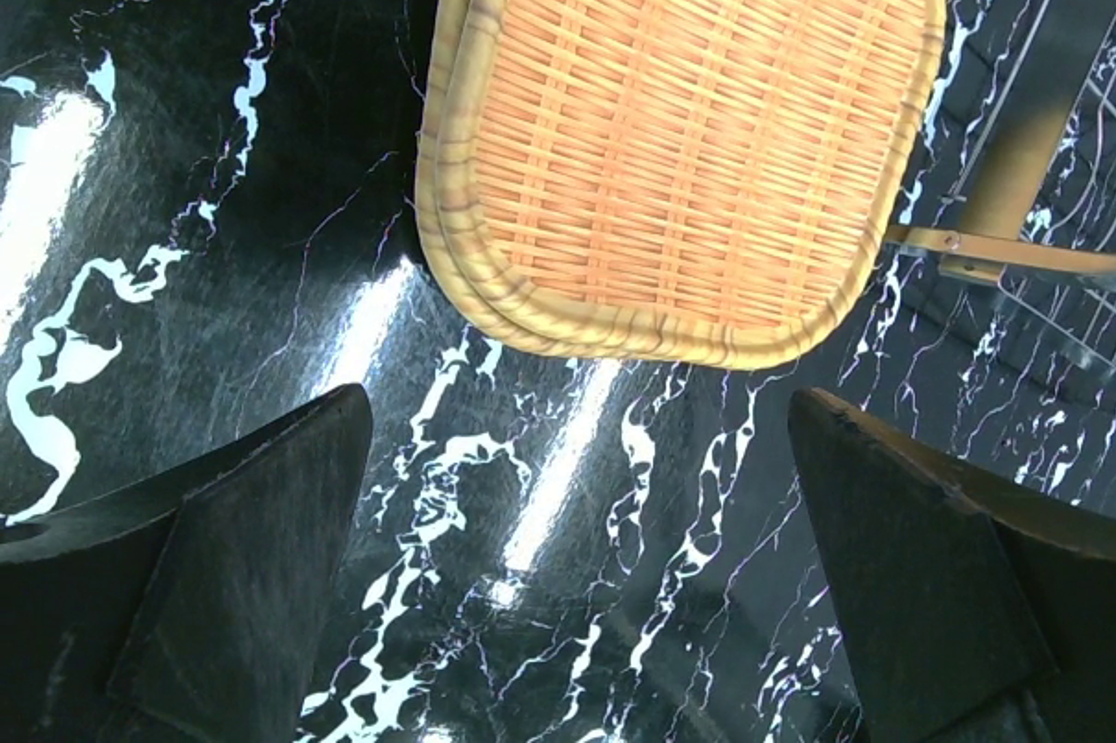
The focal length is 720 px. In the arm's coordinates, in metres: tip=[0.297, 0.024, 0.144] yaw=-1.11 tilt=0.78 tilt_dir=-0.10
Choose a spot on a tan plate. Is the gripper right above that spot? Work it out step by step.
Tan plate: pixel (698, 52)
Where the gripper would land: (416, 283)
Error right in the image ~ 0.104 m
Error up in the image ~ 0.086 m
Image right, in the arm's axes = (cos(yaw), sin(yaw)) = (cos(-1.11), sin(-1.11)) = (0.445, -0.896)
Image up, in the arm's axes = (-sin(yaw), cos(yaw)) = (0.896, 0.445)
Move = error right * image right + error up * image up = 0.104 * (0.445, -0.896) + 0.086 * (0.896, 0.445) = (0.123, -0.055) m
Target = tip + move = (0.297, 0.024) + (0.123, -0.055) = (0.420, -0.031) m
Distance to move = sqrt(0.123**2 + (-0.055)**2) = 0.135 m
Lined up (within 0.02 m)? 0.135 >= 0.02, so no
